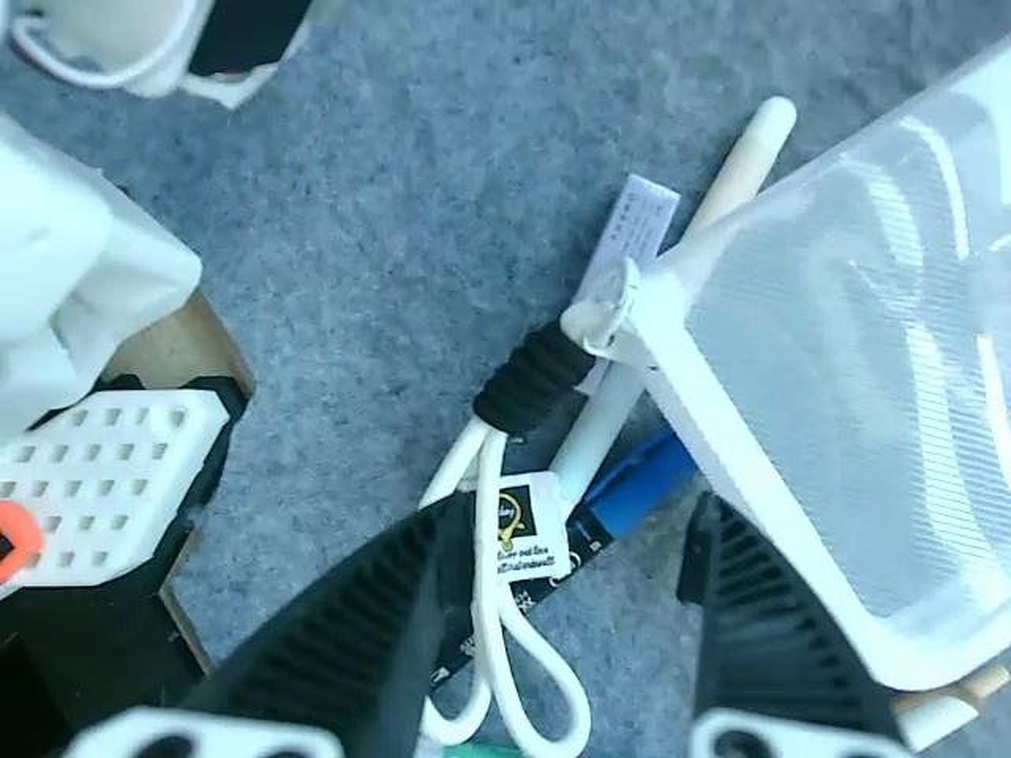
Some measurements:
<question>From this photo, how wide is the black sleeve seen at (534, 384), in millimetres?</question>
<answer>17 millimetres</answer>
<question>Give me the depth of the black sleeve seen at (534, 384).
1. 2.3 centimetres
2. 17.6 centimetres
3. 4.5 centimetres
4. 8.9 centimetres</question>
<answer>2</answer>
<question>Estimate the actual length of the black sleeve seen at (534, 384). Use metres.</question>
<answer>0.030 metres</answer>
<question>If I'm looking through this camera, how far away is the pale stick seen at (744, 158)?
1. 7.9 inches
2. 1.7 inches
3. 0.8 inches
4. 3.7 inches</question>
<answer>1</answer>
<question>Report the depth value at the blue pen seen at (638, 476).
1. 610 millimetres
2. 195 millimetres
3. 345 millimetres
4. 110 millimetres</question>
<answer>2</answer>
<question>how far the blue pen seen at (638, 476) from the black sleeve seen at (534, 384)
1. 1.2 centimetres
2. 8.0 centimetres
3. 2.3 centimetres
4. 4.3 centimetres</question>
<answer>4</answer>
